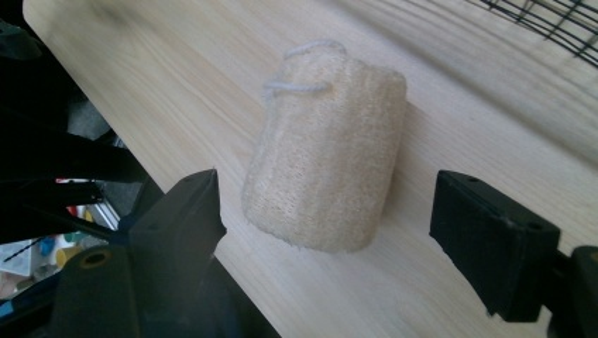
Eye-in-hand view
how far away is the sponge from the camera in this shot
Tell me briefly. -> 12.0 centimeters.
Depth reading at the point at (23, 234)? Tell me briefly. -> Roughly 113.9 centimeters.
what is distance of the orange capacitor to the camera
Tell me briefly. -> I'd need a view that shows the orange capacitor, and this one doesn't.
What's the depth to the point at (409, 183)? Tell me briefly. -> Its depth is about 16.0 centimeters.
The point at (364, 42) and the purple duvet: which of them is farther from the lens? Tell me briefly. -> I'd need a view that shows the purple duvet, and this one doesn't.
